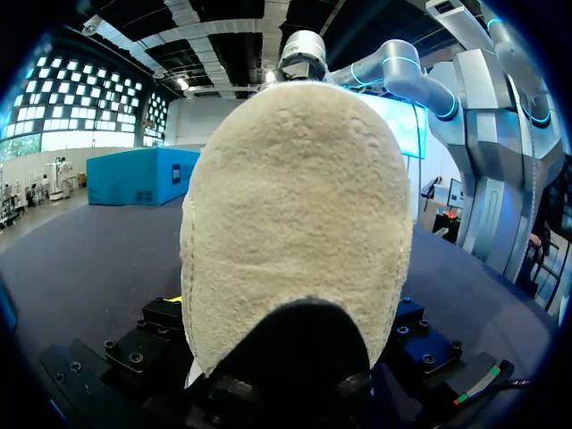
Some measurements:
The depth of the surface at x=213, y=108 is 5513 mm.
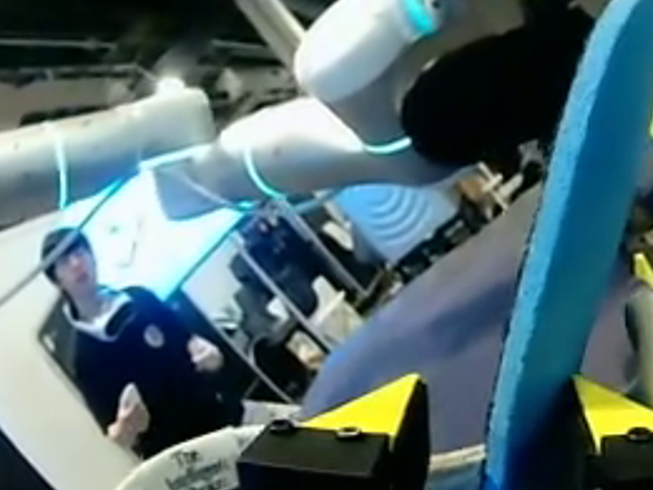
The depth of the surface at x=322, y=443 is 94 mm.
